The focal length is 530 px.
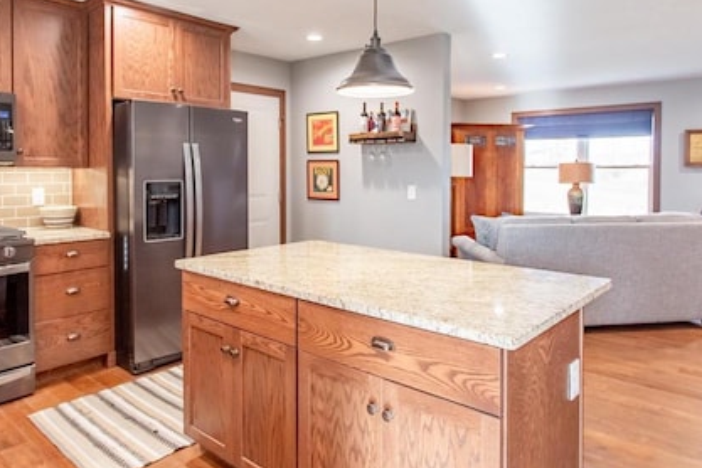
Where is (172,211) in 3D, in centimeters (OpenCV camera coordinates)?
(-119, -16, 348)

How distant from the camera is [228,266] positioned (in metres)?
2.23

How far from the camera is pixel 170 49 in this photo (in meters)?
3.59

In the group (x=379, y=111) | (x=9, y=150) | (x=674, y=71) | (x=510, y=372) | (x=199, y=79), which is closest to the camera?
(x=510, y=372)

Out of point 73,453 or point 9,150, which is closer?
point 73,453

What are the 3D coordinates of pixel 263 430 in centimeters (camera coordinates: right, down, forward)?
(-33, 73, 206)

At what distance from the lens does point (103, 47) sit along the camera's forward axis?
3.27 metres

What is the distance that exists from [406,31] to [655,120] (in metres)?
4.35

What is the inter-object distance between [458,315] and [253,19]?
10.0 feet

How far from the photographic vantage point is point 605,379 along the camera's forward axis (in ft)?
11.1

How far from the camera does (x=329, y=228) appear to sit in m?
5.12

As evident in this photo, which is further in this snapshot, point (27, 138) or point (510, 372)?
point (27, 138)

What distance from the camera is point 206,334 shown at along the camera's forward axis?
2.27 meters

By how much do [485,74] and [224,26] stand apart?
11.6 feet

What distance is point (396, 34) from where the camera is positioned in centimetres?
418

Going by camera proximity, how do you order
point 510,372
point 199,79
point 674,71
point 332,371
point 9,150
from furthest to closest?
1. point 674,71
2. point 199,79
3. point 9,150
4. point 332,371
5. point 510,372

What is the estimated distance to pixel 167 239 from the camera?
3455mm

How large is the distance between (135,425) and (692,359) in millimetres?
3556

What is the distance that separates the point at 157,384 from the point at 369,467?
6.53 feet

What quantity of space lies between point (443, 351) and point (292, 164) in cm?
403

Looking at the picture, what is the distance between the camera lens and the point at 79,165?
3547mm

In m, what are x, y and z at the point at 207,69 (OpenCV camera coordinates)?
(-1.08, -1.24, 3.85)

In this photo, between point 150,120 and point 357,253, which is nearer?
point 357,253
